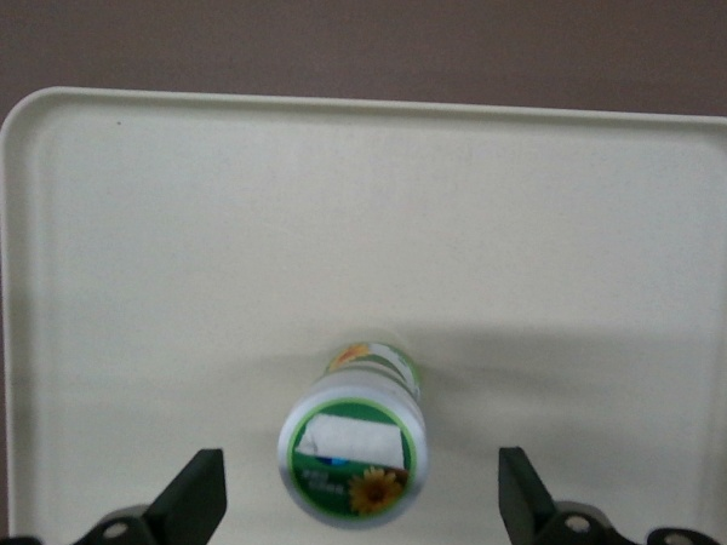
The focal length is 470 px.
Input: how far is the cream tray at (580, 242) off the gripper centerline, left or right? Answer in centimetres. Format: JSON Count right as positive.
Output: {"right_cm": 10.4}
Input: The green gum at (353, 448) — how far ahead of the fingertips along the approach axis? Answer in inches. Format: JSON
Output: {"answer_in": 0.3}
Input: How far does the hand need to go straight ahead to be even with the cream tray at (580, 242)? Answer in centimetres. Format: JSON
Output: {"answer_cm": 9.0}
